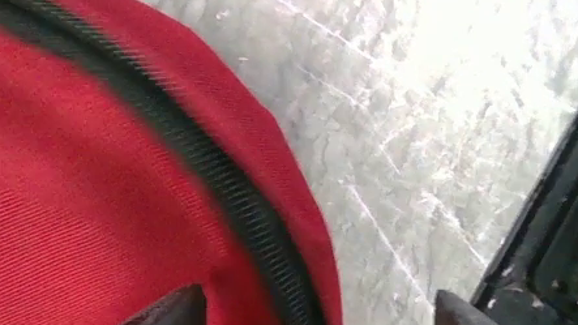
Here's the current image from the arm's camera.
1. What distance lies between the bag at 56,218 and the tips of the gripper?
The fingertips are 10.2cm from the bag at 56,218.
